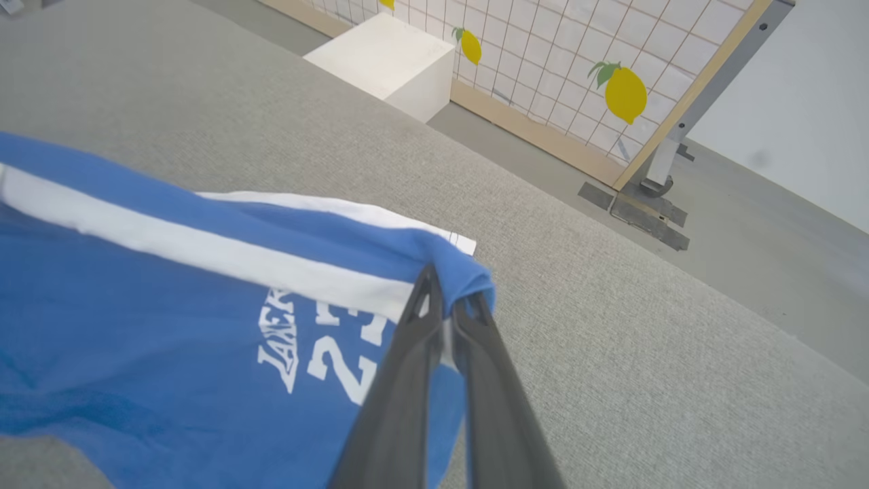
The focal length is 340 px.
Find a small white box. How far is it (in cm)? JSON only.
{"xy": [384, 56], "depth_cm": 72.3}
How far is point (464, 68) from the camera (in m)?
0.787
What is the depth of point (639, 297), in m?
0.238
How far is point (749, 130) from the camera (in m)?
0.661
